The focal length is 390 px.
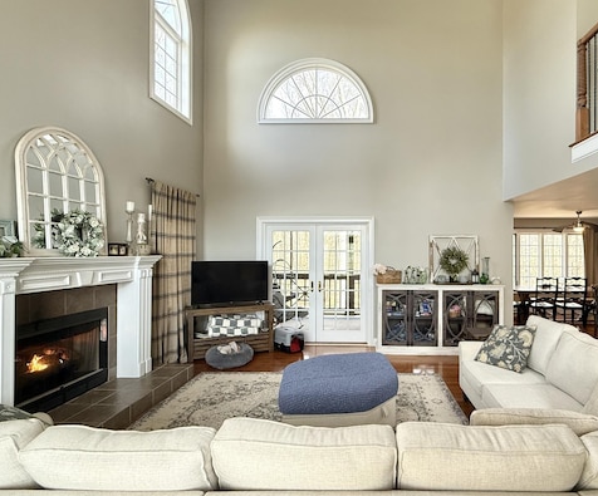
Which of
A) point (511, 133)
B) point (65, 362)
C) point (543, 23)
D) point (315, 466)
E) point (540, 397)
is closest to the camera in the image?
point (315, 466)

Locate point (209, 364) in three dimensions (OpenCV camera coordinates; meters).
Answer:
(-1.10, 1.45, 4.85)

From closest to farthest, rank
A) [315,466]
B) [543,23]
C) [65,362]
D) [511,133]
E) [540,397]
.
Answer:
[315,466]
[540,397]
[65,362]
[543,23]
[511,133]

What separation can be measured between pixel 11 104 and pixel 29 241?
0.95 meters

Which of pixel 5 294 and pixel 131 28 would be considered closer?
pixel 5 294

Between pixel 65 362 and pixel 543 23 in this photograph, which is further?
pixel 543 23

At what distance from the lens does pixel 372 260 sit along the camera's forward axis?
5.82m

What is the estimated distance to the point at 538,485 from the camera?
3.86 feet

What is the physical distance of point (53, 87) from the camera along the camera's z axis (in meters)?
3.17

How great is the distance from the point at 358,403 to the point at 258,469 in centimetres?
160

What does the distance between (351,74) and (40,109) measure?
4.20 metres

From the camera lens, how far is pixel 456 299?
5.37 metres

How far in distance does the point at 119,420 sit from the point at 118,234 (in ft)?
5.68

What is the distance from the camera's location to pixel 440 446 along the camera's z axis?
1237mm

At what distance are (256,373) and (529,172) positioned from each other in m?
4.18

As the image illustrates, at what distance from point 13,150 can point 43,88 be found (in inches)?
23.1

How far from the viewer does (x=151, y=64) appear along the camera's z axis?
450cm

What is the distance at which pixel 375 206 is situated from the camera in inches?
229

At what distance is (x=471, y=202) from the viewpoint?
5.73 metres

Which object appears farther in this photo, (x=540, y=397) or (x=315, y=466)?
(x=540, y=397)

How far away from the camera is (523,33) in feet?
16.2

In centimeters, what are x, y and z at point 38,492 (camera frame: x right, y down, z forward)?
(-82, 77, 127)

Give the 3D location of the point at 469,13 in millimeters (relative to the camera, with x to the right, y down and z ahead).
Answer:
(2552, -3505, 5700)
